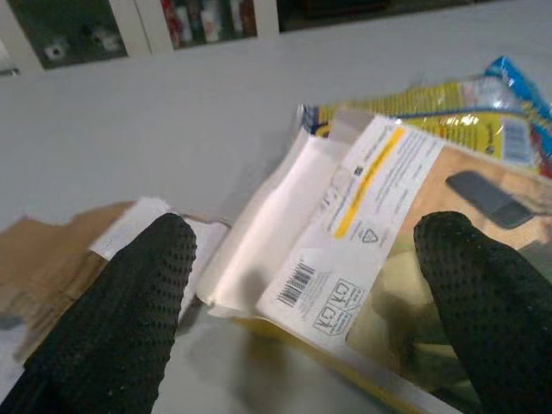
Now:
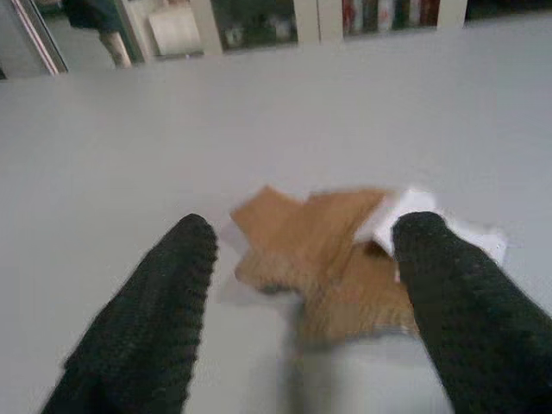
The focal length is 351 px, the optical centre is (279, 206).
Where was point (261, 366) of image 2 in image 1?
out of view
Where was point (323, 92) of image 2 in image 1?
[120, 105]
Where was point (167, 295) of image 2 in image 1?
on the gripper
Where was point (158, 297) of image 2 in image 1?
on the gripper
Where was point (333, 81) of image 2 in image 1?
[131, 93]
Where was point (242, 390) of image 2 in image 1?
out of view
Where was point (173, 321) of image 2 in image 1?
on the gripper
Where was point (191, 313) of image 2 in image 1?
on the gripper
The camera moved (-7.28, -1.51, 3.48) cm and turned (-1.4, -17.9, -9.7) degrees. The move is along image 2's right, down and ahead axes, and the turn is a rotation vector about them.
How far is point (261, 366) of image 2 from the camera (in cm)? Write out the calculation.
Same point in image 1: out of view, so can't triangulate
Estimated depth ≈ 14.4 cm
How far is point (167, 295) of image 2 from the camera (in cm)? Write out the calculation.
Same point in image 1: it moves with the camera, so can't triangulate
Estimated depth ≈ 6.7 cm
